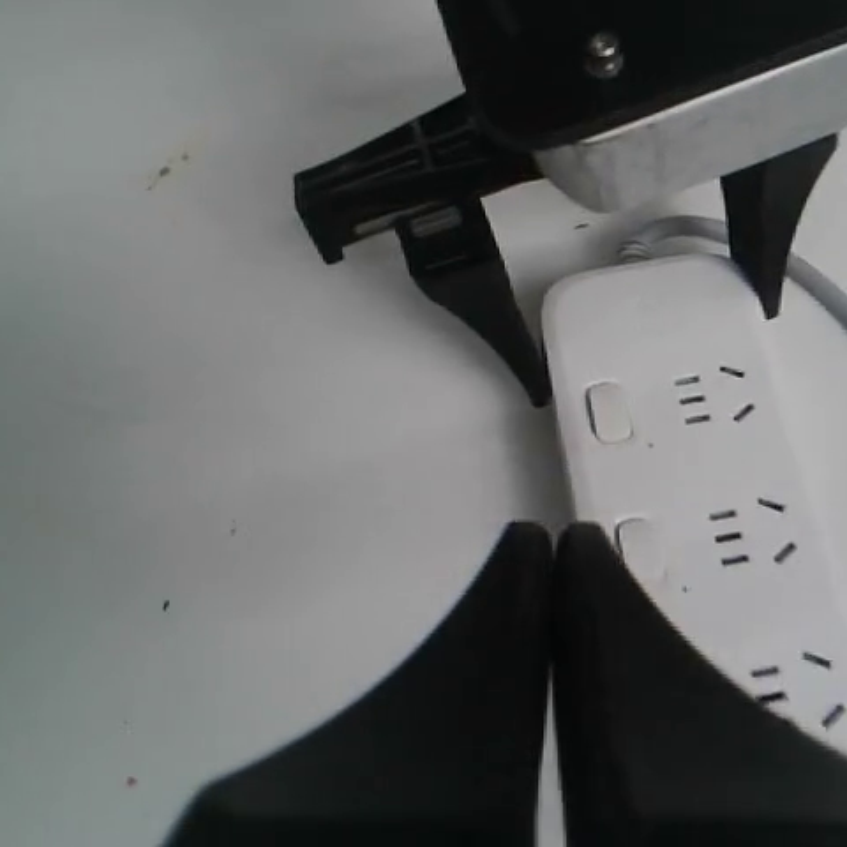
If a tool sits on the right side of the power strip in the camera's view and pushes it sideways, will the power strip move away from the gripper?
No
Seen through the back of a slide of this image, which side holds the switch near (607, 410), left or right?
Left
